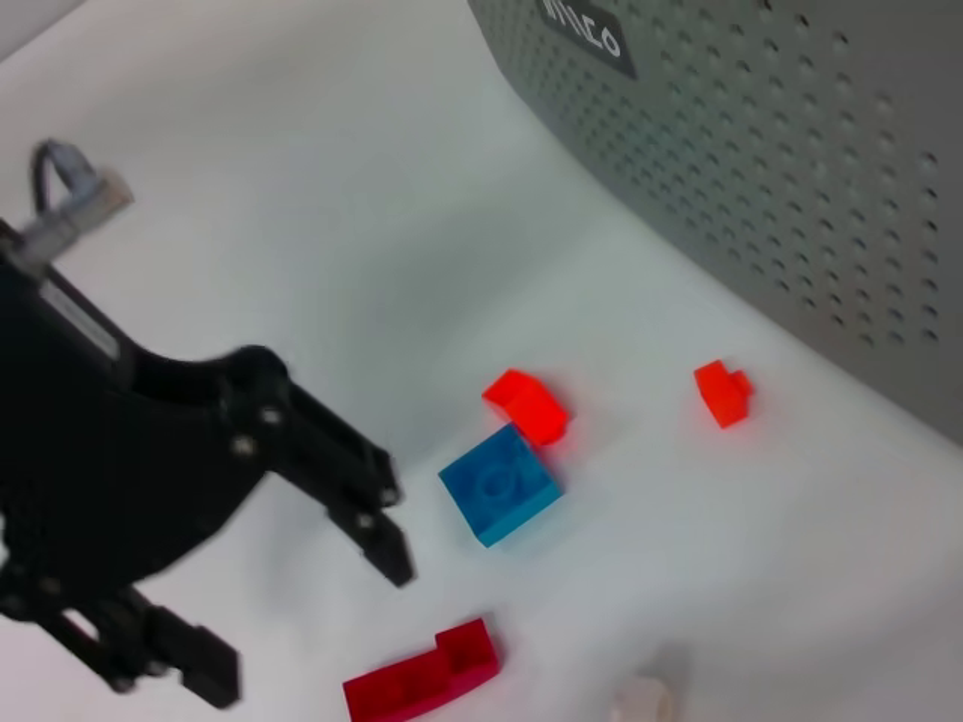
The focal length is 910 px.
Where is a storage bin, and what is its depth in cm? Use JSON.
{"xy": [783, 167], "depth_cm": 22.8}
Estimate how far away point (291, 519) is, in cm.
35.1
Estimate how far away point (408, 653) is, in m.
0.303
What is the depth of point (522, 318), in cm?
35.9
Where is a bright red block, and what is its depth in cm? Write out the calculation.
Location: (527, 403)
Endpoints: (514, 424), (549, 388)
Apparent span = √((549 − 514)² + (424 − 388)²) = 50 px
Physical span ≈ 1.7 cm
Depth = focal length × physical span ÷ apparent span = 910 × 1.7 ÷ 50 = 30.9 cm
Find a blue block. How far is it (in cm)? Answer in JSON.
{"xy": [500, 482], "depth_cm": 31.3}
